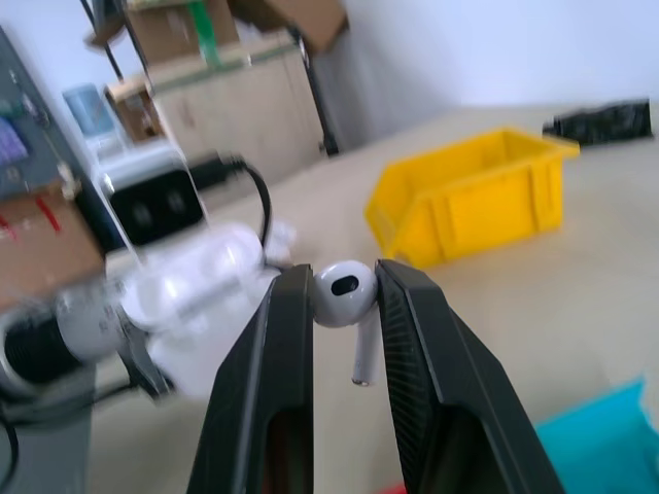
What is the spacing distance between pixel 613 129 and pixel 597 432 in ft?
1.570

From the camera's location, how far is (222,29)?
1007 millimetres

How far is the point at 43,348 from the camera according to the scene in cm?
27.7

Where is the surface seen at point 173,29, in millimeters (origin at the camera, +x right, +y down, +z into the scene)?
(-357, -518, 962)

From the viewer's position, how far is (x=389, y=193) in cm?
46.2

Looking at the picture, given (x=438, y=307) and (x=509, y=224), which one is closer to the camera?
(x=438, y=307)

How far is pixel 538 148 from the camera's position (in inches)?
15.73

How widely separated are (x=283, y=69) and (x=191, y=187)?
0.924 metres

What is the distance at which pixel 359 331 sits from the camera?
0.346 ft

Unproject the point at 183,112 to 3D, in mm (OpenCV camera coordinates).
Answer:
(-339, -325, 986)

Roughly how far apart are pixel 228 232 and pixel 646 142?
1.782 ft

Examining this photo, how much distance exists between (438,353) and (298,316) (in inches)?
0.93

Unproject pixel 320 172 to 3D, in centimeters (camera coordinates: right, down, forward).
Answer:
(-0.5, -14.4, 79.2)

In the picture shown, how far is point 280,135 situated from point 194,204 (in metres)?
0.920

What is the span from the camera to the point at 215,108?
1005 millimetres

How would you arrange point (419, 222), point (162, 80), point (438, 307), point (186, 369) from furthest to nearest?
1. point (162, 80)
2. point (419, 222)
3. point (186, 369)
4. point (438, 307)

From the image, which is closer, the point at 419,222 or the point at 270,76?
the point at 419,222

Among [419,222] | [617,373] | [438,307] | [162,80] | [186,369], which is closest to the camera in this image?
[438,307]

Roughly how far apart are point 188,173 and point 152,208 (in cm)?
2.5

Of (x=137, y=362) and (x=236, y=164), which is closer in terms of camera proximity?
(x=137, y=362)

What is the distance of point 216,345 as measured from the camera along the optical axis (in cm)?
13.8

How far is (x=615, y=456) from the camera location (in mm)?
181

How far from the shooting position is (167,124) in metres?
0.982
